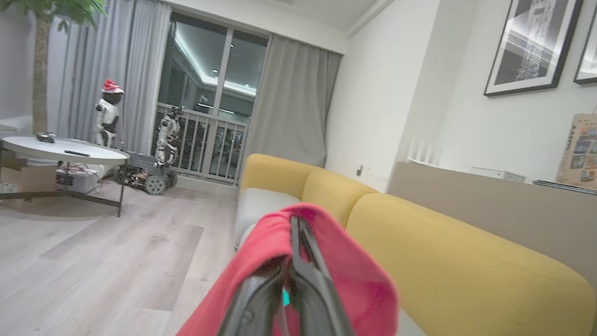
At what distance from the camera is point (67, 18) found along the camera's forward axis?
2.578m

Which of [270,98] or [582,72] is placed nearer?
[582,72]

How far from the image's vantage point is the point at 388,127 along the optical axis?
2.341m

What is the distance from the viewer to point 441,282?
0.997m

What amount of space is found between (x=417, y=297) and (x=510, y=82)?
4.431ft

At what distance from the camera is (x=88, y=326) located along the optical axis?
3.484 ft

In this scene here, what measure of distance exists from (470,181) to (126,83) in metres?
3.596

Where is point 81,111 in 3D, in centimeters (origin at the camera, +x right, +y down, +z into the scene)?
(-238.4, -62.0, 320.5)

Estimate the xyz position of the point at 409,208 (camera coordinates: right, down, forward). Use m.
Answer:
(0.495, 0.182, 1.368)

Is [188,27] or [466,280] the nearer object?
[466,280]

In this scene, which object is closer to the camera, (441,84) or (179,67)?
(441,84)

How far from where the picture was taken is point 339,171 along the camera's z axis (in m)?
3.074

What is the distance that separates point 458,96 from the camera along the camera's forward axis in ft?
6.875

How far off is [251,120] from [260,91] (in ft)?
1.215

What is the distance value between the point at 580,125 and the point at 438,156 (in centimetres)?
95.9

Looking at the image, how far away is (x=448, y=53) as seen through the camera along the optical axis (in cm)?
214.2

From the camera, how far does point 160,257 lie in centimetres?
174.8

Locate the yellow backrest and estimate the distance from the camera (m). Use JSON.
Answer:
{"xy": [470, 274], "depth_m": 0.902}
